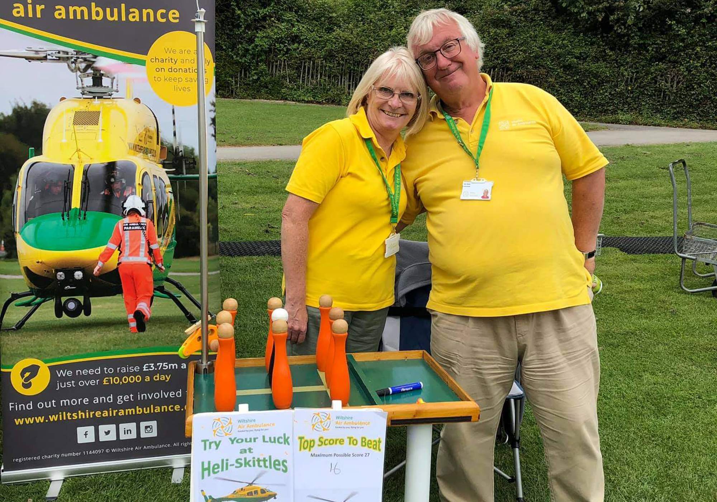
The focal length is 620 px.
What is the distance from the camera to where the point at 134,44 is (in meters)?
2.42

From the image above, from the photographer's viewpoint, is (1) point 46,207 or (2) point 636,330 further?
(2) point 636,330

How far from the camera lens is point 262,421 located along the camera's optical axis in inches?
60.9

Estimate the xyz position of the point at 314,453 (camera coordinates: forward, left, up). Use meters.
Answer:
(1.58, 0.11, -0.52)

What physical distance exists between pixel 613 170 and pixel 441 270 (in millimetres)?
8913

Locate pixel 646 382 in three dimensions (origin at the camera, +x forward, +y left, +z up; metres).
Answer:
(3.94, -1.83, -0.83)

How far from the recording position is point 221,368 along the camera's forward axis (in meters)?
1.59

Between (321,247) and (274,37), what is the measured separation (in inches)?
613

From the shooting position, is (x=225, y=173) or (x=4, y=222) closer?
(x=4, y=222)

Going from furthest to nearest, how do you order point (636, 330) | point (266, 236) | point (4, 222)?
point (266, 236)
point (636, 330)
point (4, 222)

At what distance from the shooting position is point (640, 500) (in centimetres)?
280

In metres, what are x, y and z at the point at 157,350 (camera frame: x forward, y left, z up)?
(2.75, 0.89, -0.44)

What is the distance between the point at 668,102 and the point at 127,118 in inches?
648

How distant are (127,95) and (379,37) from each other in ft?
52.0

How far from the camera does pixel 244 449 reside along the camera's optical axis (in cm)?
154

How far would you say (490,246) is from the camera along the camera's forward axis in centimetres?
203

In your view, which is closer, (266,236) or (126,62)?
(126,62)

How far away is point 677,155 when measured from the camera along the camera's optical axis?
11094mm

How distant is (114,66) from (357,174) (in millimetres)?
1101

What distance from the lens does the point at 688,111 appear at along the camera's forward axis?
51.8 feet

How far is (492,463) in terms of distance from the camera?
231cm

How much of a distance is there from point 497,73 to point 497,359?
1612cm

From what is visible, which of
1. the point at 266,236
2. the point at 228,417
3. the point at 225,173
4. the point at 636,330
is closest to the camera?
the point at 228,417
